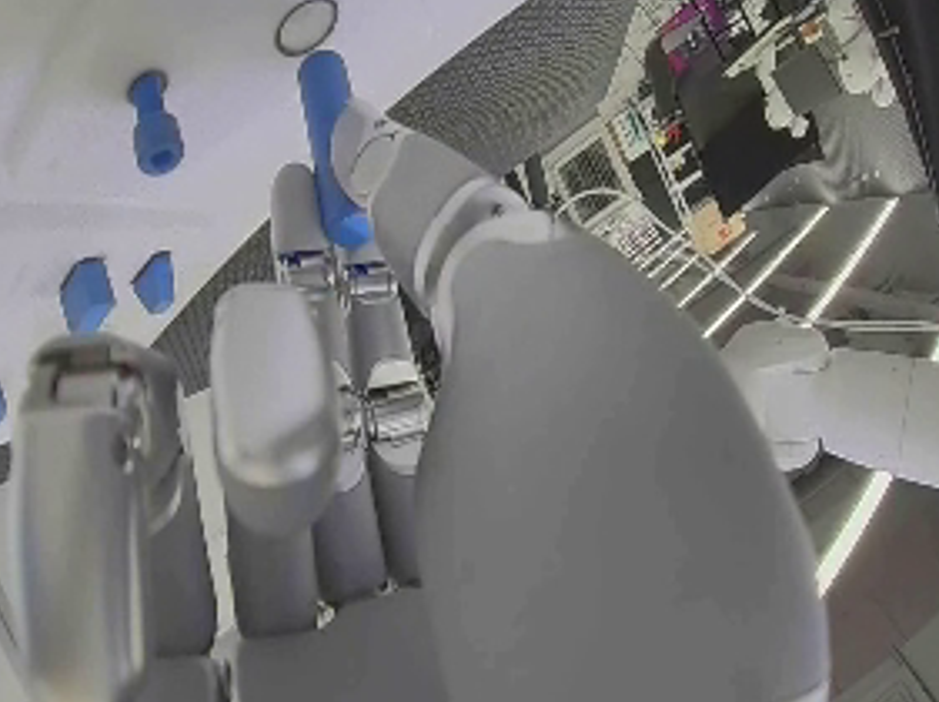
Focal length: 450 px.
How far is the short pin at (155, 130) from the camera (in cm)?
10.8
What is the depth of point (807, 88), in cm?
188.0
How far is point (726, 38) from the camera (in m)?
1.918
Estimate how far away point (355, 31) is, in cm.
15.1
